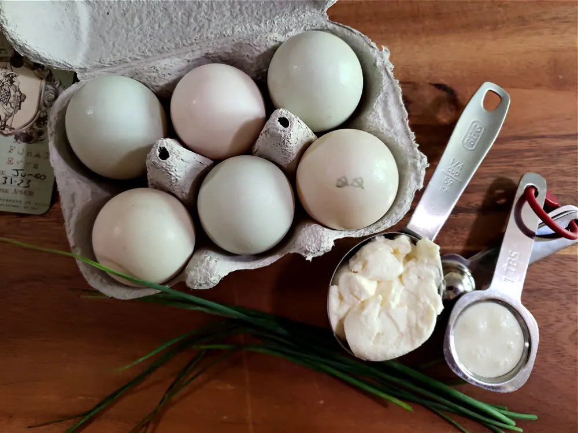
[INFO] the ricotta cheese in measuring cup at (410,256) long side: 5.6 inches
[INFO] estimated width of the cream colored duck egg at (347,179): 1.7 inches
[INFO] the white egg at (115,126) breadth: 1.8 inches
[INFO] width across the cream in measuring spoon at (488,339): 1.5 inches
